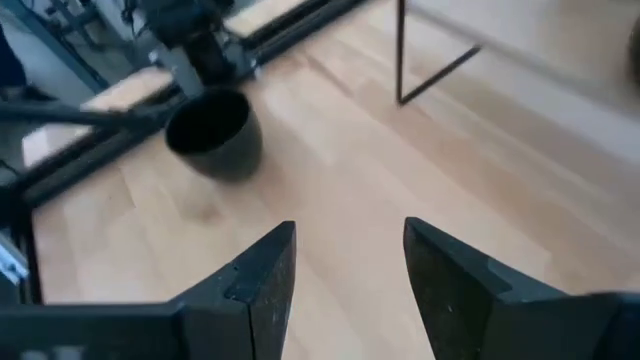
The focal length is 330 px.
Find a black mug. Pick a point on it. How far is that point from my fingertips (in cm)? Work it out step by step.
Where the fingertips would meet: pixel (351, 236), depth ~ 10.9 cm
Black mug: pixel (212, 131), depth ~ 42.6 cm
Forward = object depth - fingertip depth = 42.6 - 10.9 = 31.7 cm
Right of the fingertips ~ -15.2 cm
Down from the fingertips ~ -8.3 cm
Total distance = sqrt(forward**2 + right**2 + down**2) = sqrt(31.7**2 + (-15.2)**2 + (-8.3)**2) = 36.1 cm
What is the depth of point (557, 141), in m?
0.365
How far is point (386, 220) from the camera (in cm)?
35.6
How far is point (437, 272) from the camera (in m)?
0.082
